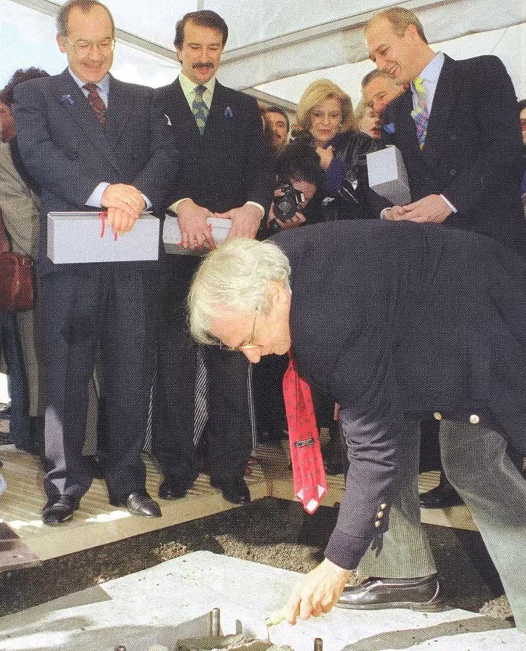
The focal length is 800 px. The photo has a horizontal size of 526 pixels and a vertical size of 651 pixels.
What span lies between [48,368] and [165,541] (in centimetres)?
97

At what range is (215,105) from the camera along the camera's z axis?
3059mm

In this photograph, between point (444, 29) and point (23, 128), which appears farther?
point (444, 29)

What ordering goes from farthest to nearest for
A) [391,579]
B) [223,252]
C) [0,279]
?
[0,279]
[391,579]
[223,252]

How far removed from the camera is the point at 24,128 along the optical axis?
2682 millimetres

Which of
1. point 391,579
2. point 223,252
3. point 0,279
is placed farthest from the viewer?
point 0,279

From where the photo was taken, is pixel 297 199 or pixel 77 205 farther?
pixel 297 199

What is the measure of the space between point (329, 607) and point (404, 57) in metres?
1.78

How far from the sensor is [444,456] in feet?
6.93

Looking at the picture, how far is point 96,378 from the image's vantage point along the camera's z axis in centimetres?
341

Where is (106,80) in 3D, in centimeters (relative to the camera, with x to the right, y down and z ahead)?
(-55, -87, 282)

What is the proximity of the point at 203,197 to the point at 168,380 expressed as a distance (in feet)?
2.30

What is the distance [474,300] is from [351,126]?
163 centimetres

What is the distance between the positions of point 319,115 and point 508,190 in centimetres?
101

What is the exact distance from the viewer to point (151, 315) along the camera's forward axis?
2.80m

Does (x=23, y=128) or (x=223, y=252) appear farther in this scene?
(x=23, y=128)

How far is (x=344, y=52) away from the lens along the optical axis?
12.3ft

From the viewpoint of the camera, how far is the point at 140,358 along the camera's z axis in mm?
2758

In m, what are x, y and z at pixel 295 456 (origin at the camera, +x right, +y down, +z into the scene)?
(0.09, 0.36, 2.16)

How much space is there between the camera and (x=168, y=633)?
2.04 m

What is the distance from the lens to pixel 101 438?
11.5ft

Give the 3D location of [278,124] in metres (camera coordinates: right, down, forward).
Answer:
(0.07, -0.95, 3.74)

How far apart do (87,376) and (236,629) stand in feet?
3.38
